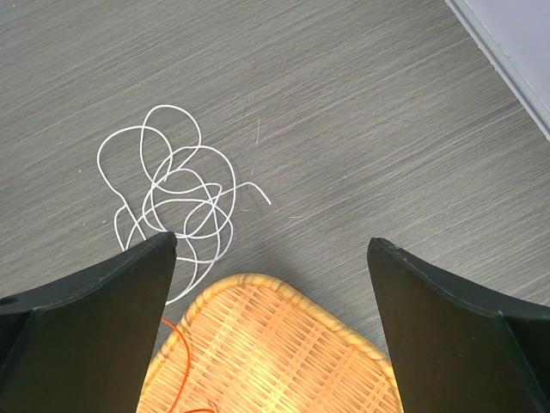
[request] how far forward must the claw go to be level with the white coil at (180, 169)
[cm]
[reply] 13.8
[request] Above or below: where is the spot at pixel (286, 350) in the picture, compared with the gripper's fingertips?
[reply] below
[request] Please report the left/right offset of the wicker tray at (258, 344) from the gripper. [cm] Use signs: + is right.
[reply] -1.2
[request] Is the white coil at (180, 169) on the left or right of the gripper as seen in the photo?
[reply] left
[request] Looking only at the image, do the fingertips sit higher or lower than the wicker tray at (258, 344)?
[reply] higher
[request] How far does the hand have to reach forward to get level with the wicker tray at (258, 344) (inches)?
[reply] 0.4
